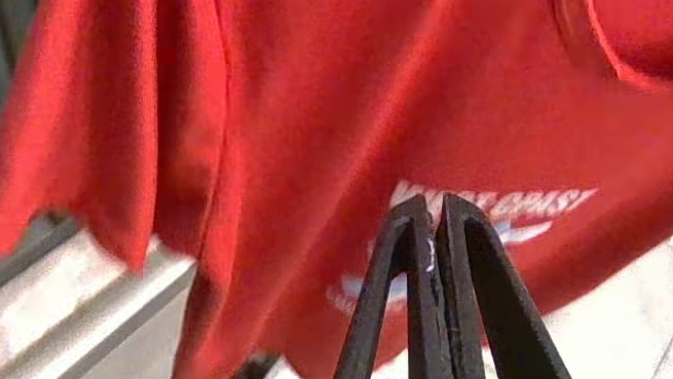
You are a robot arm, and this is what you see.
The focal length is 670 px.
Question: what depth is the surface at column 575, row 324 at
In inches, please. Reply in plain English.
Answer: The surface at column 575, row 324 is at a depth of 53.9 inches.

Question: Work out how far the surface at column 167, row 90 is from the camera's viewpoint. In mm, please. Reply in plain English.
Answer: Relative to the camera, the surface at column 167, row 90 sits at a depth of 267 millimetres.

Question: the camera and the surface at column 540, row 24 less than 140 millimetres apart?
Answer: no

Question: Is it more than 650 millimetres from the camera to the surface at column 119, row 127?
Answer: no

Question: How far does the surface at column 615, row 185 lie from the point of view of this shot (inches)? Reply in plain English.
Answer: In camera coordinates, the surface at column 615, row 185 has a depth of 13.9 inches.

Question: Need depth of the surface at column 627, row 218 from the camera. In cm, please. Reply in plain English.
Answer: The distance from the camera to the surface at column 627, row 218 is 39.2 centimetres.

